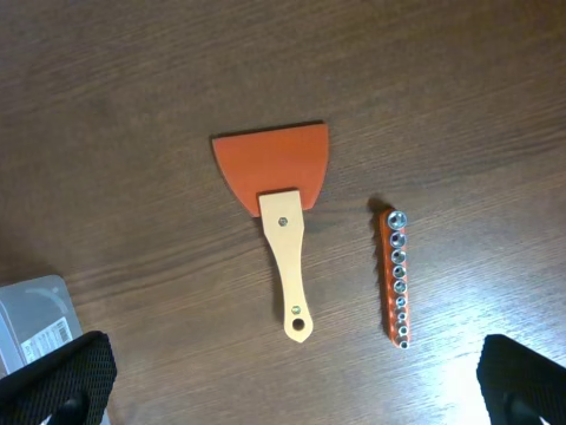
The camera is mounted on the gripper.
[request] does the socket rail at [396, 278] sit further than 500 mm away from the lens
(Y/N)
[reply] N.
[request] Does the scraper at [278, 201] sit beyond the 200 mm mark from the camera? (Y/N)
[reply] Y.
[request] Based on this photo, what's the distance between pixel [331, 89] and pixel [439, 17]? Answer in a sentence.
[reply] The distance of pixel [331, 89] from pixel [439, 17] is about 112 mm.
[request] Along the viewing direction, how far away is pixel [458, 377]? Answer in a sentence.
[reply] The distance from the camera to pixel [458, 377] is 345 mm.
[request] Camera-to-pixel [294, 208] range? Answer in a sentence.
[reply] Measured from the camera, pixel [294, 208] is 318 mm away.
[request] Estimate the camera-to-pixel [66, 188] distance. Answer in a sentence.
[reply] The estimated depth of pixel [66, 188] from the camera is 335 mm.
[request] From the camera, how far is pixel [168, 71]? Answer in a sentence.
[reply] The distance between the lens and pixel [168, 71] is 328 mm.
